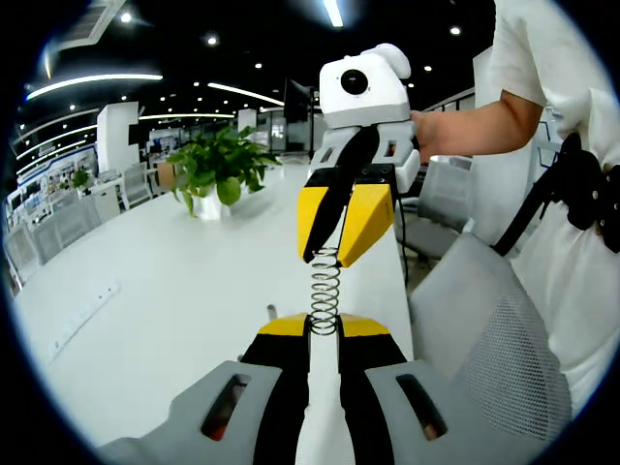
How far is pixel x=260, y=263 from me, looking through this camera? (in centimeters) 42.7 cm
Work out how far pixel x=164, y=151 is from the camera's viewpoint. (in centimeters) 459.1 cm
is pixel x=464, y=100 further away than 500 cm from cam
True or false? false
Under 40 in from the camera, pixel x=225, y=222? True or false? true
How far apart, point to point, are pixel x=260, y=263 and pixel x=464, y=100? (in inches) 177.2 in
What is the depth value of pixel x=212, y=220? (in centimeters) 62.0 cm
